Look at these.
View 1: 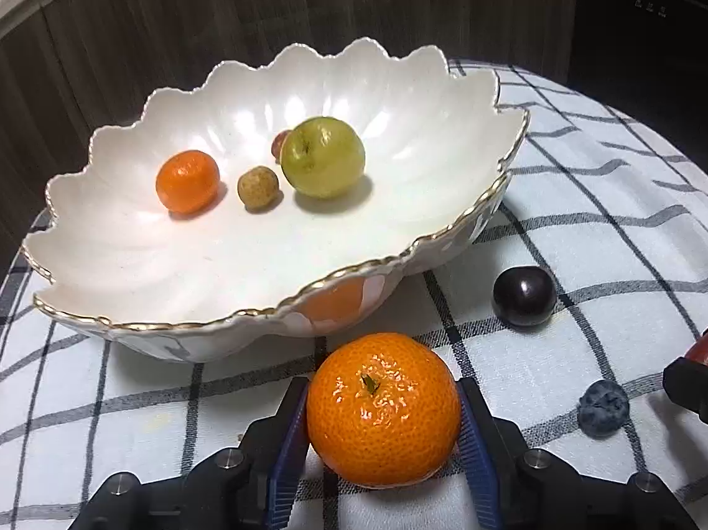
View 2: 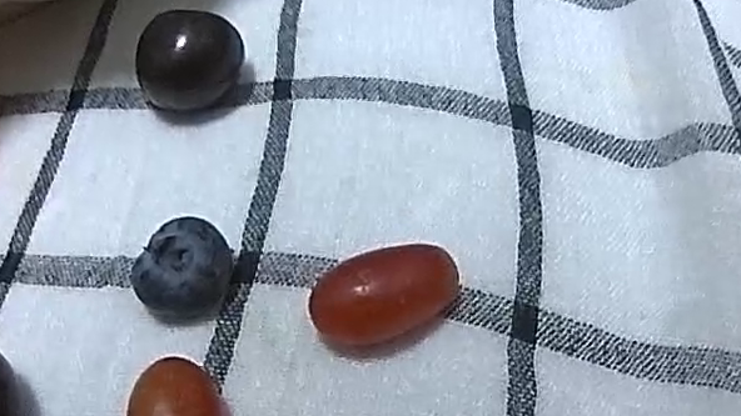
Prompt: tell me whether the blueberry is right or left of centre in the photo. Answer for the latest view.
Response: Left

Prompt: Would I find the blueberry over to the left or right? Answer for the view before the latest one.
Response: Right

